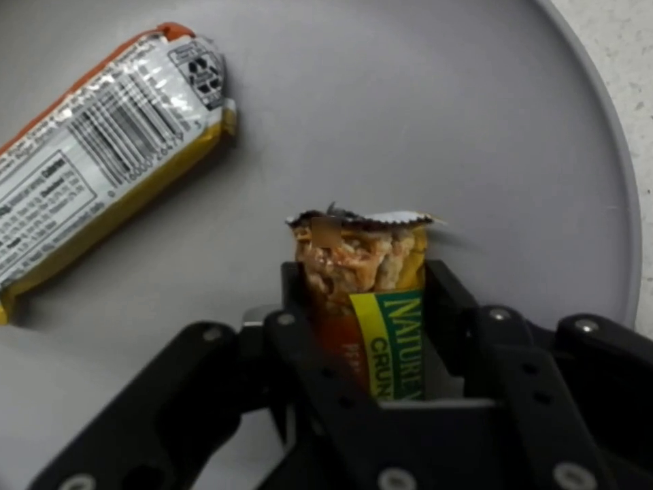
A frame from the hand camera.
the grey plate observed depth ... 6.8 inches.
the barcode real width ... 1.2 inches.
distance camera to the barcode ... 6.2 inches.
est. distance the barcode at (x=128, y=130) to the grey plate at (x=424, y=104) ... 4.0 inches.
